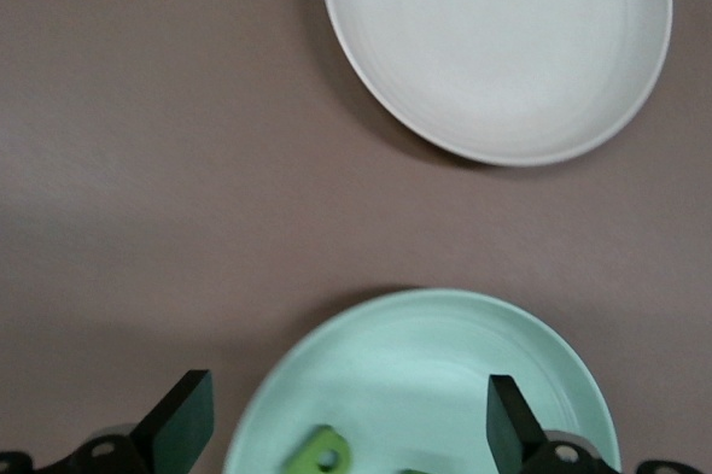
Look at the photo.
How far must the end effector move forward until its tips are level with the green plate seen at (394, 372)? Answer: approx. 75 millimeters
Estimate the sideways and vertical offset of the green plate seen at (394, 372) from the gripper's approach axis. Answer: 17 millimeters to the right / 23 millimeters down
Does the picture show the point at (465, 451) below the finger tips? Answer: yes
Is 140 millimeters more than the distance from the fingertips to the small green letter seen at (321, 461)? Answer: yes
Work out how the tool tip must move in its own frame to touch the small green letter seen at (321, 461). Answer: 19 millimeters to the left / 63 millimeters down / 60 millimeters forward
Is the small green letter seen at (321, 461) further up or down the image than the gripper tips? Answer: down
